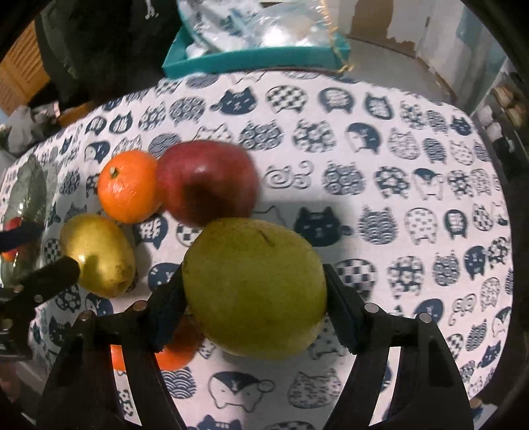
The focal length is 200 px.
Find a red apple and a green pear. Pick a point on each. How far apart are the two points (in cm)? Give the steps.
Red apple: at (207, 182), depth ≈ 11.1 cm
Green pear: at (255, 286), depth ≈ 7.2 cm
Gap in the image plane ≈ 5.2 cm
Depth gap = 11.1 - 7.2 = 3.9 cm
Distance = sqrt(gap in the image plane^2 + depth gap^2) = sqrt(5.2^2 + 3.9^2) = 6.5 cm
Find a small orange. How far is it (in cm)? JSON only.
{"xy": [172, 351], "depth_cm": 10.0}
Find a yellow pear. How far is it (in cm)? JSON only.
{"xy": [98, 255], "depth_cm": 10.9}
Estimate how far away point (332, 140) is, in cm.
17.6
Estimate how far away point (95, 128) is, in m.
0.20
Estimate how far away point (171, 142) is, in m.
0.19
